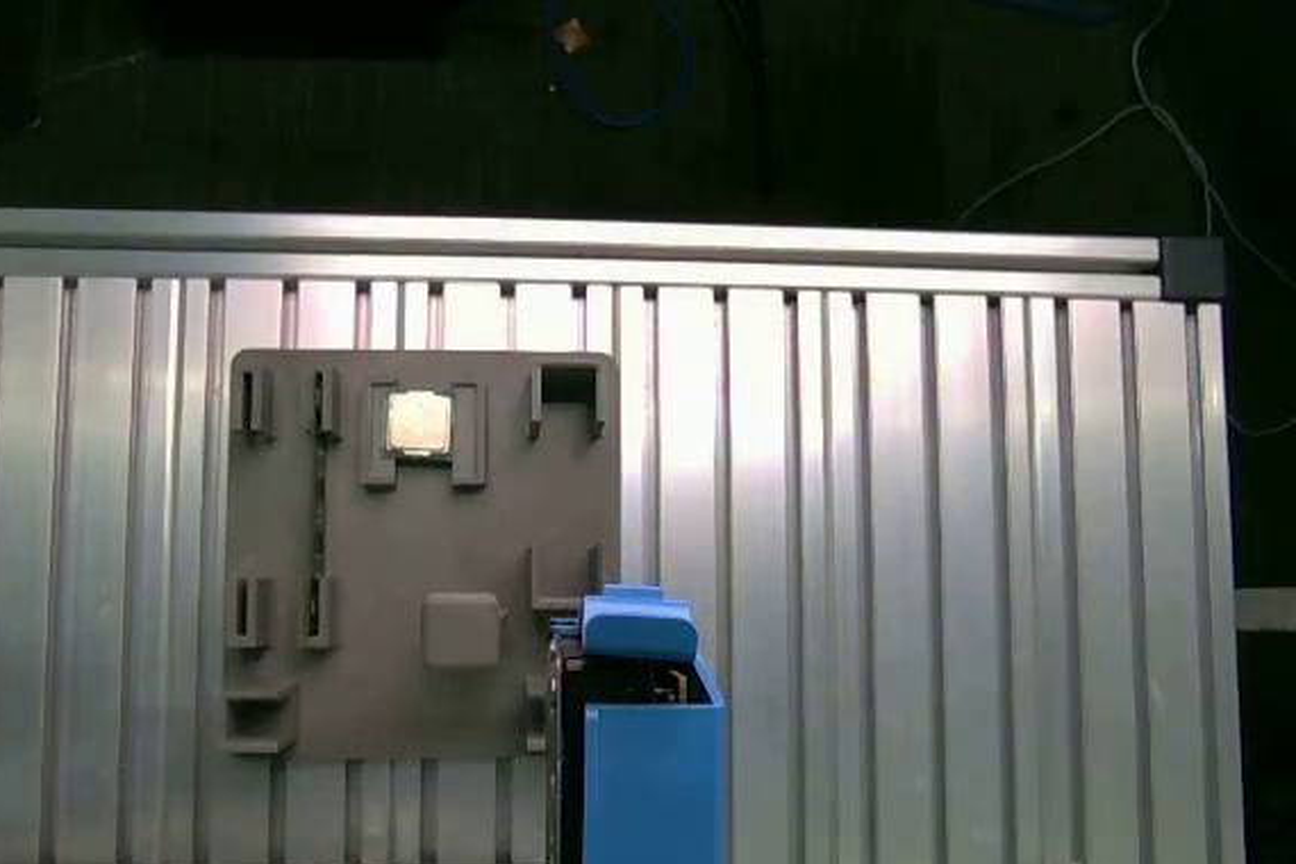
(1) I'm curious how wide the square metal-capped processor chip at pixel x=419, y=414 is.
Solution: 3.3 cm.
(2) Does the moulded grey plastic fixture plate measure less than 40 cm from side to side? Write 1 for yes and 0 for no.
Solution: 1
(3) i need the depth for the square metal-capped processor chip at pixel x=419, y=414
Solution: 46.7 cm.
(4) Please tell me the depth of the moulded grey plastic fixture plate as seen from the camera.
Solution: 47.3 cm.
